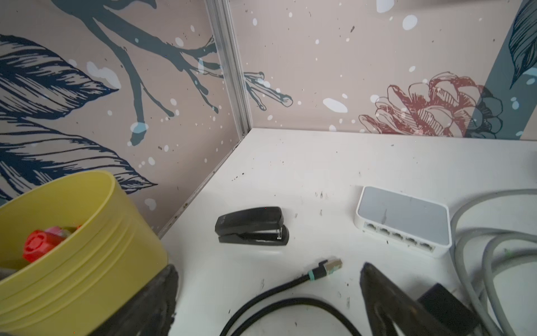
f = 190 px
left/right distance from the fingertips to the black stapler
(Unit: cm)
Left: 1.5 centimetres
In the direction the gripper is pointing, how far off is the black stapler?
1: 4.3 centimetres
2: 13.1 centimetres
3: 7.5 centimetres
2
